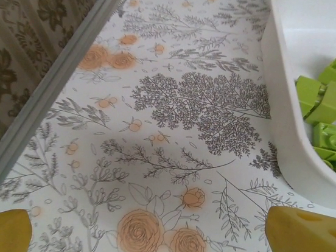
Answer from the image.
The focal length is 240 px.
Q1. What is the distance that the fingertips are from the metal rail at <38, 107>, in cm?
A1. about 24.5 centimeters

